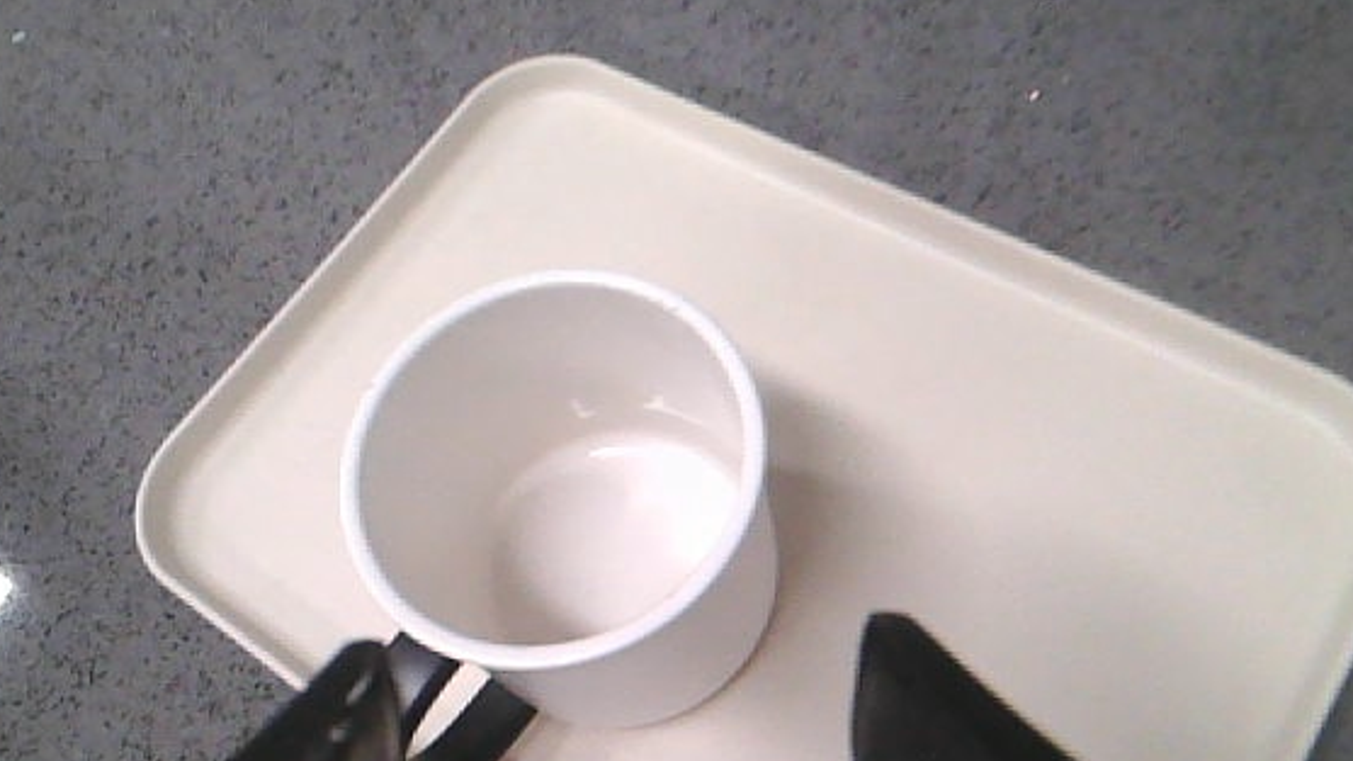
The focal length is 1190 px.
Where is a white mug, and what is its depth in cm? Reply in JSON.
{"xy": [557, 516], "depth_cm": 34.8}
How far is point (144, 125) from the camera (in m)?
0.458
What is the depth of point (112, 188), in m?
0.446
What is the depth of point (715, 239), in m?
0.381
